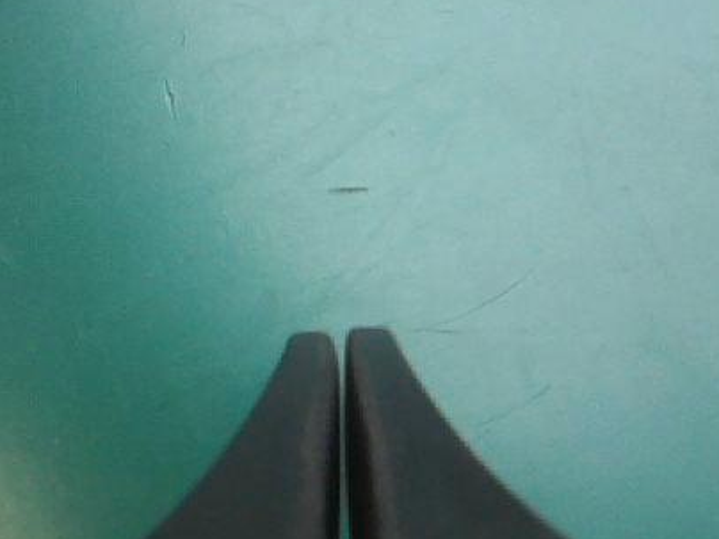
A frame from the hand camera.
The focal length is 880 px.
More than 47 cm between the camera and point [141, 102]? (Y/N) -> N
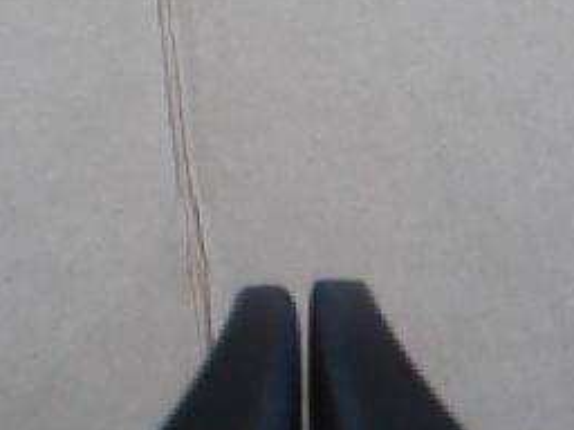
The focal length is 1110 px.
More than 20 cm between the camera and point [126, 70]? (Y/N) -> Y
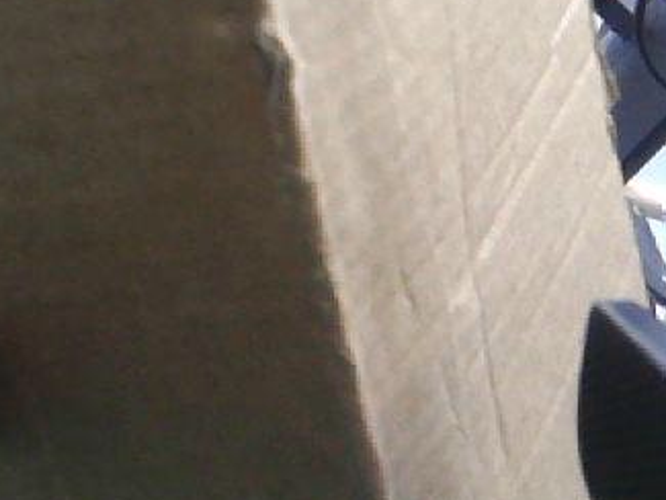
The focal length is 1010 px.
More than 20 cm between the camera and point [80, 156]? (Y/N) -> N
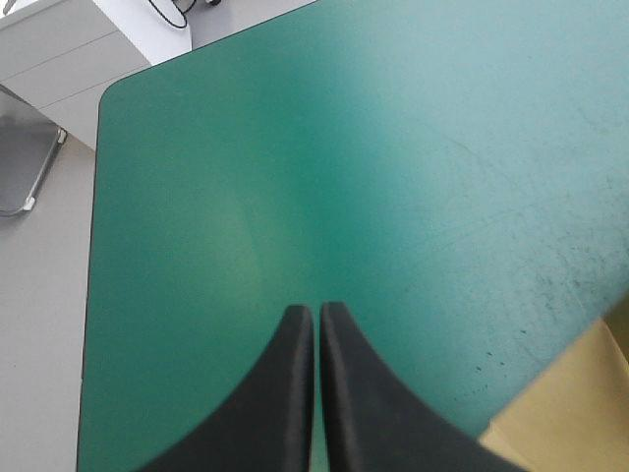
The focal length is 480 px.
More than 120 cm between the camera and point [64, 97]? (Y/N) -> Y
